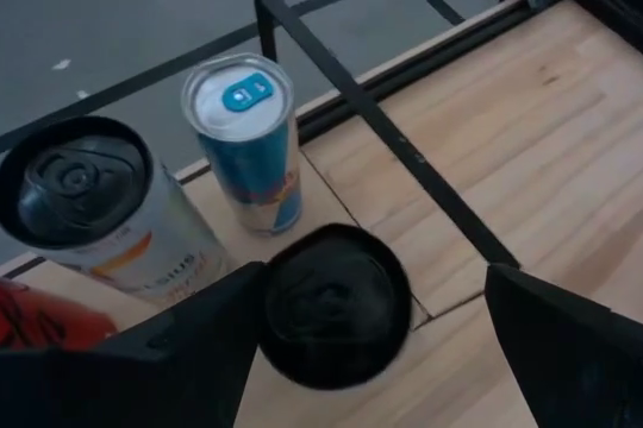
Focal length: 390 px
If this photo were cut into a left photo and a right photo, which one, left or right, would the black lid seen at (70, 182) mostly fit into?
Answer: Left
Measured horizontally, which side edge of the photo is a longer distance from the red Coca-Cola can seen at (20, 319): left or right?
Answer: Right
